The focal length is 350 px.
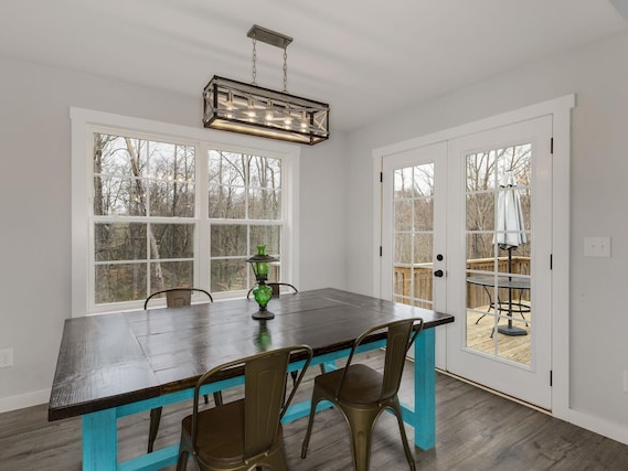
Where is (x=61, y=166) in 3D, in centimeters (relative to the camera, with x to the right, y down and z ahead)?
(-196, -54, 269)

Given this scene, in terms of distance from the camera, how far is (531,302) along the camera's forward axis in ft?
8.92

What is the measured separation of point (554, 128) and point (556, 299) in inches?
47.6

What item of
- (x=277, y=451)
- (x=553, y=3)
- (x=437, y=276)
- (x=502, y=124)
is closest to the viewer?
(x=277, y=451)

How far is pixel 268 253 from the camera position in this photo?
12.7 feet

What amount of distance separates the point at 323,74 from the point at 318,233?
1800 millimetres

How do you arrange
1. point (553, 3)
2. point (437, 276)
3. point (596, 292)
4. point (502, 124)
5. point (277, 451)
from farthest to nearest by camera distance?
point (437, 276), point (502, 124), point (596, 292), point (553, 3), point (277, 451)

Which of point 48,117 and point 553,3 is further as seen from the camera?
point 48,117

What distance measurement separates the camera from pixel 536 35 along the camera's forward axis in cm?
232

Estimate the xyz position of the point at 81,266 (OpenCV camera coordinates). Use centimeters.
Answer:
(-184, 24, 275)

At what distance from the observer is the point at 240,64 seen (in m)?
2.66

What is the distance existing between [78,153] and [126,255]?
89 centimetres

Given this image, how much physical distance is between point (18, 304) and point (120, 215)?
969 millimetres

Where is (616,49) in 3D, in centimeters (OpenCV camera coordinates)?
(190, -117, 227)

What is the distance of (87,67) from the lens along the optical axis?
2.68m

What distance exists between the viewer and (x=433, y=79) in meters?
2.96

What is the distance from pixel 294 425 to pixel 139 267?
6.12 ft

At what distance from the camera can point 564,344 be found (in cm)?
250

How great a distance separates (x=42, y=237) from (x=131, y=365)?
1889 mm

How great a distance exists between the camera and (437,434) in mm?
2293

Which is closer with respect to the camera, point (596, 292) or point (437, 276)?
point (596, 292)

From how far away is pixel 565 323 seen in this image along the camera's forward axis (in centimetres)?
249

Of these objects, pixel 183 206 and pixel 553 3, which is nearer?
pixel 553 3
